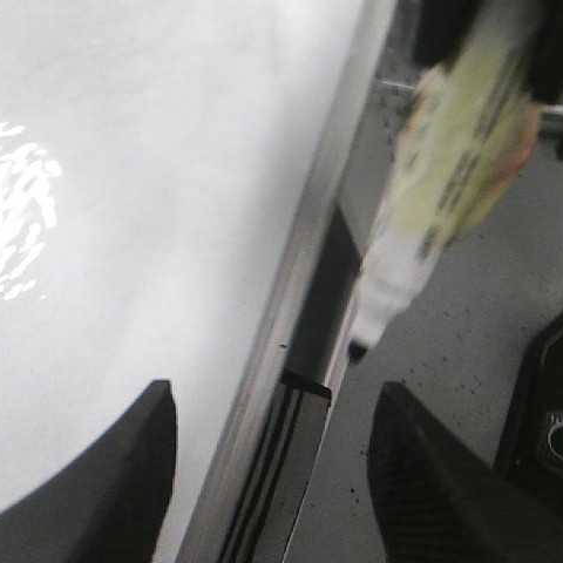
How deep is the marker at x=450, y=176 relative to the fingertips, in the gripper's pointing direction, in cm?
Something like 1.8 cm.
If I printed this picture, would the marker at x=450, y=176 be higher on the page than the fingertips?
Yes.
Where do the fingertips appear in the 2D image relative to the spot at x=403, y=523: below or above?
The fingertips appear above the spot at x=403, y=523 in the 2D image.
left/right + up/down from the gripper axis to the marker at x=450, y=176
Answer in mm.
Move the gripper 36 mm to the right and 46 mm up.
